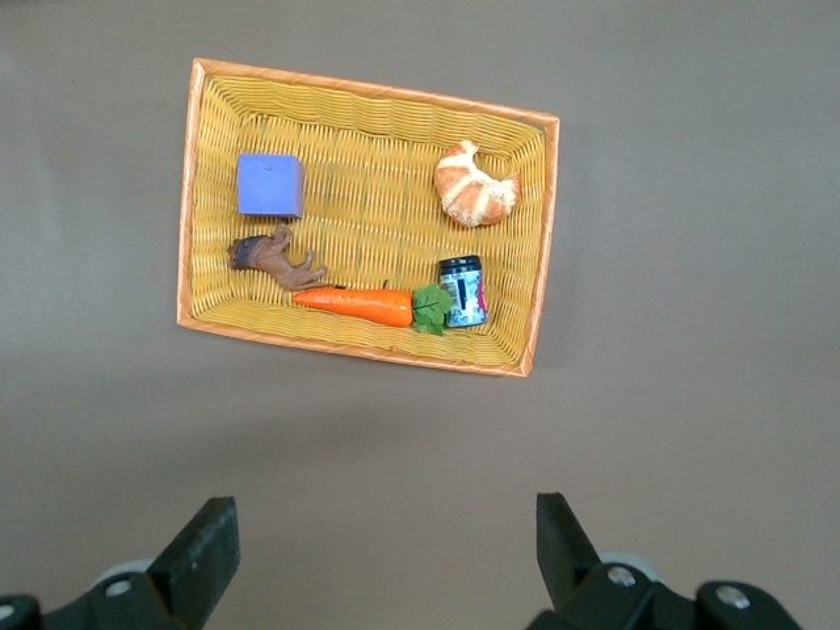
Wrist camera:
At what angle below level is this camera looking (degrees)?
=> 87
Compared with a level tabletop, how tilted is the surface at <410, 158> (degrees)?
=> 3
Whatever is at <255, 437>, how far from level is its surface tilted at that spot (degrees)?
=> 0
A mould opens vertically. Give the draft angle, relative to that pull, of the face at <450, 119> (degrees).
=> 23
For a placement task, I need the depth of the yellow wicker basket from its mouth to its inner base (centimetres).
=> 7.0
